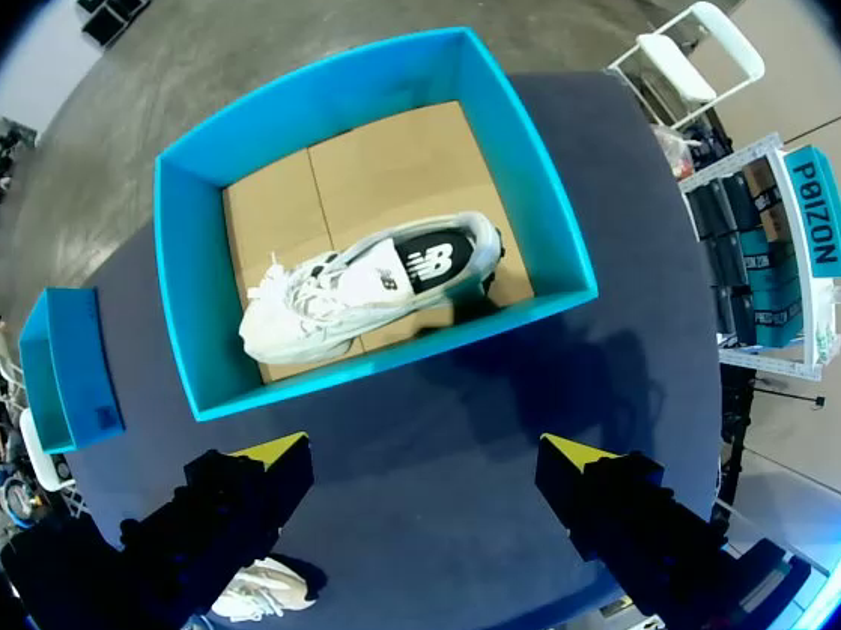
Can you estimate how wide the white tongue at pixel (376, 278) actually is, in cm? Approx. 4.5 cm.
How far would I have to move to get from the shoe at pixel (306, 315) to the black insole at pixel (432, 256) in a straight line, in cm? Approx. 13.6 cm.
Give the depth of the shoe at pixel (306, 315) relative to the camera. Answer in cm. Approx. 27.5 cm.
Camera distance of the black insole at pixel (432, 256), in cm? Approx. 31.4 cm.
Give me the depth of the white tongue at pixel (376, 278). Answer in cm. Approx. 26.3 cm.
